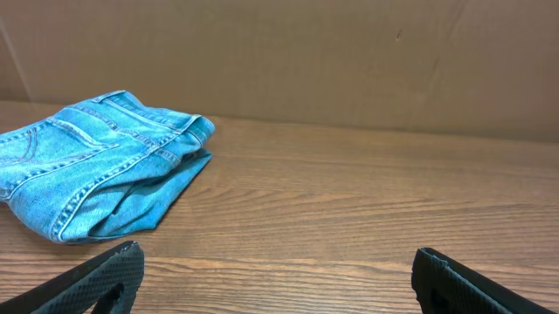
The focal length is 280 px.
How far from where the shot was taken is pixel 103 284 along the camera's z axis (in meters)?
0.07

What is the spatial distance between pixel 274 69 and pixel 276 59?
0.02 metres

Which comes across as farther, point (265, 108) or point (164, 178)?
point (265, 108)

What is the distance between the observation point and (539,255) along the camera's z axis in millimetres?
351

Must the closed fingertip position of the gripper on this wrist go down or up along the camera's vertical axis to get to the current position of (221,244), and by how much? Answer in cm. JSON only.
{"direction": "down", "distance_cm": 6.2}

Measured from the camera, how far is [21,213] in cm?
27.0

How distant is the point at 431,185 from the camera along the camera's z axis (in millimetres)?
465

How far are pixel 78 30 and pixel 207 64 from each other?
0.761 feet

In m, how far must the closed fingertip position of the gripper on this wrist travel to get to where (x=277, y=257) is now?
0.22

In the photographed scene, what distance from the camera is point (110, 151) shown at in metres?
0.34

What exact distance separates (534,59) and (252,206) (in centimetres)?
64.6

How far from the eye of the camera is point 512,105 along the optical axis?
25.03 inches

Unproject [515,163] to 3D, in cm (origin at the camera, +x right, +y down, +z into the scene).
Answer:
(47.9, 1.1, 57.1)

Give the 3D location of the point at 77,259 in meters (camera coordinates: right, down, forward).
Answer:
(-0.198, 0.099, 0.274)

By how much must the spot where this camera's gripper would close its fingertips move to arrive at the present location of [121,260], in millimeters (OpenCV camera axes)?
(-46, -3, -12)

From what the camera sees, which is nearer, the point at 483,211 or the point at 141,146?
the point at 141,146

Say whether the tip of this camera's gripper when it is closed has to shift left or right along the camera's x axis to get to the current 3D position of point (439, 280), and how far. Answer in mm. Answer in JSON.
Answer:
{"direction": "right", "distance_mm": 47}

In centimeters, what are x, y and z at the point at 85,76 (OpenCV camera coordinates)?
(-38.4, -16.1, 55.3)

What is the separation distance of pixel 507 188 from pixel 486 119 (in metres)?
0.24

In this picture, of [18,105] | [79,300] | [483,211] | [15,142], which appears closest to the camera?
[79,300]

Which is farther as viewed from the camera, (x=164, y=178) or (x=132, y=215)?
(x=164, y=178)

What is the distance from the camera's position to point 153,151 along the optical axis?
1.131ft

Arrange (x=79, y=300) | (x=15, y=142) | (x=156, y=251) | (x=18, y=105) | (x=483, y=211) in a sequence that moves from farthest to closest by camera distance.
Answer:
1. (x=18, y=105)
2. (x=483, y=211)
3. (x=15, y=142)
4. (x=156, y=251)
5. (x=79, y=300)

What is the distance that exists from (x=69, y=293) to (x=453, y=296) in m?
0.09

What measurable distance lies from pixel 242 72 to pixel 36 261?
1.395 ft

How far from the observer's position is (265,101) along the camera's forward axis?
1.962ft

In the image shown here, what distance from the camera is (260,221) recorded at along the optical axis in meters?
0.35
